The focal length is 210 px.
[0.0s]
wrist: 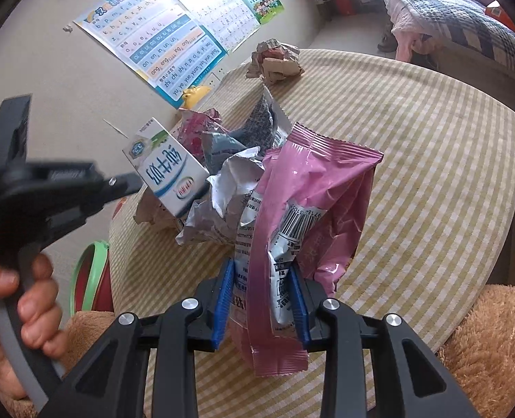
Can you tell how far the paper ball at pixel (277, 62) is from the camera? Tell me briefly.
223 millimeters or so.

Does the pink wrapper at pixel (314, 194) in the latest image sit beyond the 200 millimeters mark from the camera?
no

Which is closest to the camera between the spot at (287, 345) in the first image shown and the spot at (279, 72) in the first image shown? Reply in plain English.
The spot at (287, 345) in the first image shown, I think.

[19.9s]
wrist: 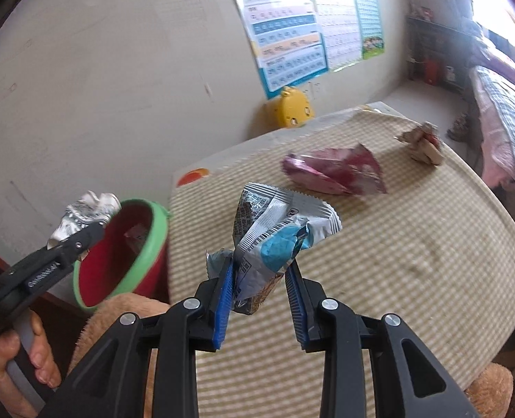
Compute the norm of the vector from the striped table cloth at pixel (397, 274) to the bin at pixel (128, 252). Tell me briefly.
About 522 millimeters.

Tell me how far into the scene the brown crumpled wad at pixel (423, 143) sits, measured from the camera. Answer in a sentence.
I'd say 244 millimeters.

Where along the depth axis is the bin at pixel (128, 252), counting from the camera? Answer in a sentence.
I'd estimate 430 millimeters.

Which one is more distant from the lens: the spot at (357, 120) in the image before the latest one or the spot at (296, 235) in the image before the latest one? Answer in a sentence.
The spot at (357, 120) in the image before the latest one is further.

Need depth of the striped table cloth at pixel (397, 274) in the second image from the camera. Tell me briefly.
Approximately 192 millimeters.

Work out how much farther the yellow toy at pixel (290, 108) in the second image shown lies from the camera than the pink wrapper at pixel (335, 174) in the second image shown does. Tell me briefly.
388 millimeters farther.

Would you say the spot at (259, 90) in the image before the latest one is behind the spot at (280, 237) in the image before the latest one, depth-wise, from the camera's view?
yes

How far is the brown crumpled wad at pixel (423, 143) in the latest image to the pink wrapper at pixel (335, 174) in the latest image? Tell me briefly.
Around 164 millimeters.

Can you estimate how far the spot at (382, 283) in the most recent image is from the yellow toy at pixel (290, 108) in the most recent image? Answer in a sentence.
That's roughly 630 millimeters.

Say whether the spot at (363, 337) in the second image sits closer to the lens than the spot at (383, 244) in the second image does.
yes

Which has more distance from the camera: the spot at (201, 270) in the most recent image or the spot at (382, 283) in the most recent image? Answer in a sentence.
The spot at (201, 270) in the most recent image is further.

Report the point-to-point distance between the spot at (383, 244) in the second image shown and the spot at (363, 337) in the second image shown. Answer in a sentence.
It comes to 194 millimeters.

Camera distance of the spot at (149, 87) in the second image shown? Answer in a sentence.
I'd estimate 419 millimeters.

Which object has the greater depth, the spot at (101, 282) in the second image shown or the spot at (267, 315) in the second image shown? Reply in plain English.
Looks like the spot at (101, 282) in the second image shown.

